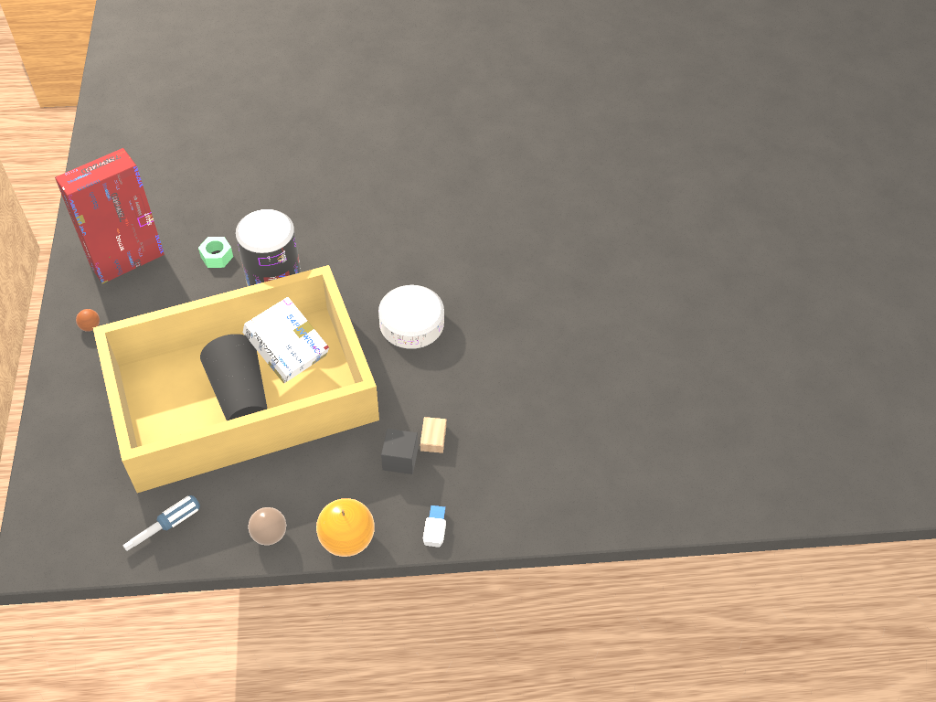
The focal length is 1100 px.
Between the point at (x=646, y=37) and the can near (x=267, y=246), the distance is 0.8 meters.
The point at (x=229, y=461) is at a depth of 1.3 meters.
Of the point at (x=646, y=37) and the point at (x=304, y=282), the one farther from the camera is the point at (x=646, y=37).
